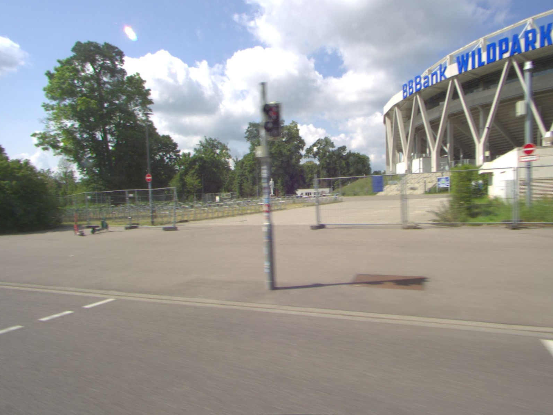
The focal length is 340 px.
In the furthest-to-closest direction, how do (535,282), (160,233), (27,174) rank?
(27,174)
(160,233)
(535,282)

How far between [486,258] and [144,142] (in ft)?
154

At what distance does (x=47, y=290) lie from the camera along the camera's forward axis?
6985 millimetres

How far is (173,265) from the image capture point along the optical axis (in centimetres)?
864

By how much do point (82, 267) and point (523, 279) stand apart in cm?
996

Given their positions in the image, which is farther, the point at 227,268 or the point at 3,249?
the point at 3,249

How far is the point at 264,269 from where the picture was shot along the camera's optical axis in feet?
24.9

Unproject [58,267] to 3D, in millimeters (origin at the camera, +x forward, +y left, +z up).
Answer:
(9216, 5689, -1519)

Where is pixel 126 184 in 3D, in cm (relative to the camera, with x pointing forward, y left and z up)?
(4701, 2009, 297)

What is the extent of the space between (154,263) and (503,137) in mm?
81846

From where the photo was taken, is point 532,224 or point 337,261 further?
point 532,224

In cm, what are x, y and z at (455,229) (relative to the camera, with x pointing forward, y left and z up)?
(1195, -650, -75)

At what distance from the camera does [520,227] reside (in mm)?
11311

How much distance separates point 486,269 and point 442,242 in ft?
10.5

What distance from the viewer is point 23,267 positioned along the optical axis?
9.64 meters

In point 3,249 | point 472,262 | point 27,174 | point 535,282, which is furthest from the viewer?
point 27,174

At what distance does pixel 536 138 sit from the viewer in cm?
6587

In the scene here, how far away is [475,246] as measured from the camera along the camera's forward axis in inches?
347

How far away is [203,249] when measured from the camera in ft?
35.2

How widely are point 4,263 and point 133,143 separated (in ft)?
124

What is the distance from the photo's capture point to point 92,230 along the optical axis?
653 inches

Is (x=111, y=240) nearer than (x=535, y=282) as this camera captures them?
No

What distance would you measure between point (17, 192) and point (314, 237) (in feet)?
59.0
